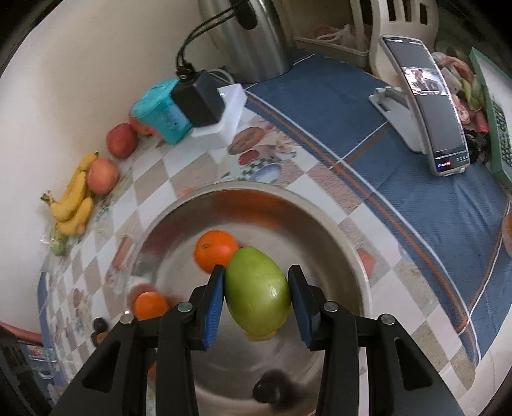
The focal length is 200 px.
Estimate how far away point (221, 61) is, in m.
0.353
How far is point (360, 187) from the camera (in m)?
0.165
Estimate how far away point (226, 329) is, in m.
0.159
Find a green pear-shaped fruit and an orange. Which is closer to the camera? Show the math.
Green pear-shaped fruit: at (256, 291), depth ≈ 10.0 cm
Orange: at (216, 247), depth ≈ 15.5 cm
Comparison: 10.0 < 15.5
Closer to the camera: green pear-shaped fruit
